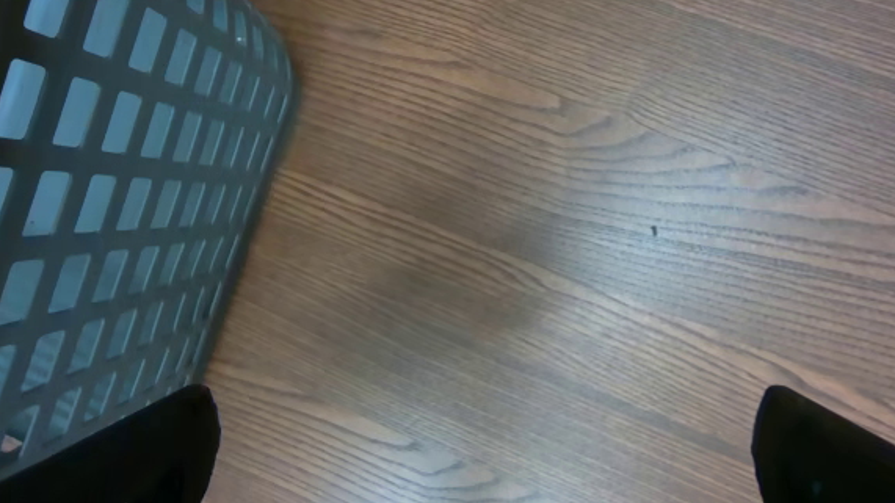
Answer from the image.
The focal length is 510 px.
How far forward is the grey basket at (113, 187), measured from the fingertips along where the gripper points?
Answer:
14.3 cm
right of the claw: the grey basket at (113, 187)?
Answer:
no
